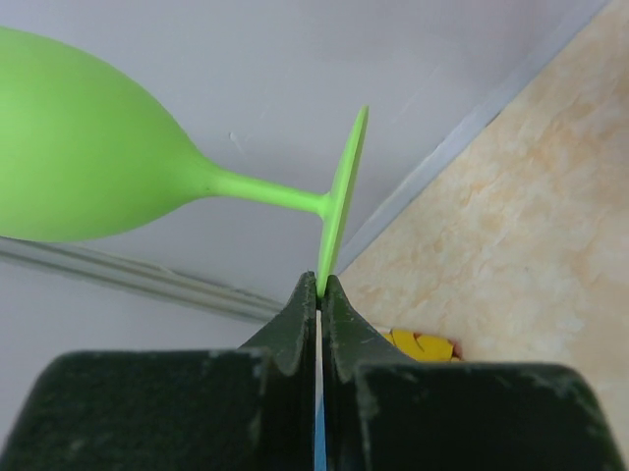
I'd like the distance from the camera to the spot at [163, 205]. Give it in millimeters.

Looks like 141mm.

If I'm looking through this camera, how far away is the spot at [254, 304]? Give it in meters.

0.659m, roughly.

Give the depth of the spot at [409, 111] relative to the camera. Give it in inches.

I'd estimate 19.3in.

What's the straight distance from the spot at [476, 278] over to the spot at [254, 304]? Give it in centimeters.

It comes to 37.8cm.

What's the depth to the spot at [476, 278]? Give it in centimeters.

Estimated at 42.1cm.

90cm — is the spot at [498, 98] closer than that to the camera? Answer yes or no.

Yes

